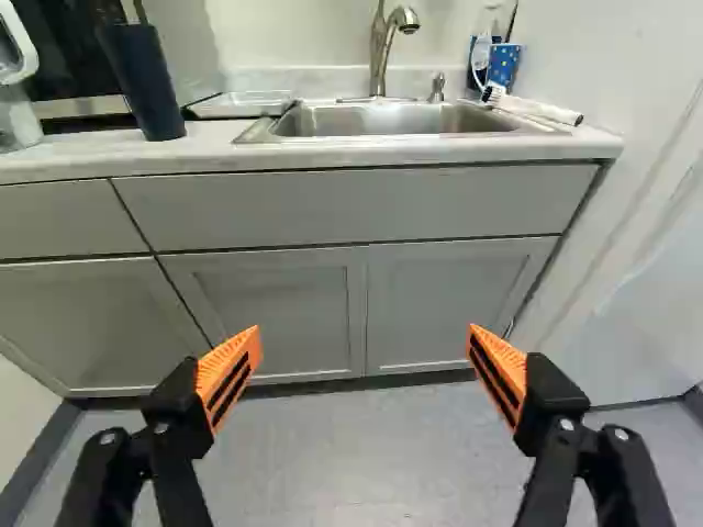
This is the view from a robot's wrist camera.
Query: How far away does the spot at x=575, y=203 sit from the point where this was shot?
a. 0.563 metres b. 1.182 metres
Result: a. 0.563 metres
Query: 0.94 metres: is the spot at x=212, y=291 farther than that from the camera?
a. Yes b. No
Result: b. No
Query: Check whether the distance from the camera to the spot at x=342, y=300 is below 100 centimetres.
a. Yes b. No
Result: a. Yes
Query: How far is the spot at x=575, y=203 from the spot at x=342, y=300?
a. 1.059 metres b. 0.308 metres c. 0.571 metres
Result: c. 0.571 metres
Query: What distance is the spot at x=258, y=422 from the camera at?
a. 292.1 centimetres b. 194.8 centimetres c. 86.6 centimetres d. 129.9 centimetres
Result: c. 86.6 centimetres
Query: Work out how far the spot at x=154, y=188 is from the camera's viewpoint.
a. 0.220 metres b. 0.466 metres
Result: b. 0.466 metres
